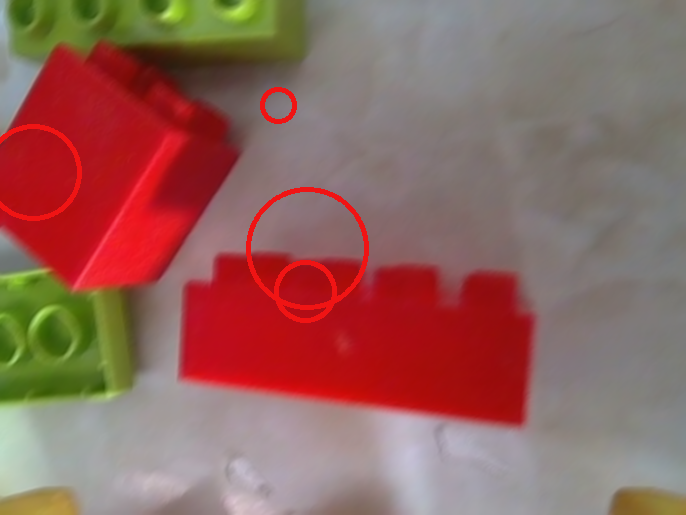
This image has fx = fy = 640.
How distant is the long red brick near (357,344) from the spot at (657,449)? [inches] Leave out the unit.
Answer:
2.7
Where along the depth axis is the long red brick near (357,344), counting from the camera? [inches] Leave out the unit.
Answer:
4.4
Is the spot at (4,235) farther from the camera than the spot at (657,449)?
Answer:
Yes.
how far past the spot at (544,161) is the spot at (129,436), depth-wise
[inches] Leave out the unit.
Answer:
1.1
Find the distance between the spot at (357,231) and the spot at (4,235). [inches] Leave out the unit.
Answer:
3.8
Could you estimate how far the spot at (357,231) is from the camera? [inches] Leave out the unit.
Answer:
5.6
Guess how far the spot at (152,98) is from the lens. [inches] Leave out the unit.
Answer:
5.0
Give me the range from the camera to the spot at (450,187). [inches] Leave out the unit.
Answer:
5.4
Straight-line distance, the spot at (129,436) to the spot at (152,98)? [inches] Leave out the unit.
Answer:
3.3
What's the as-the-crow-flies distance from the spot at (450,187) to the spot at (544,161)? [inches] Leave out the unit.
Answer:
0.8
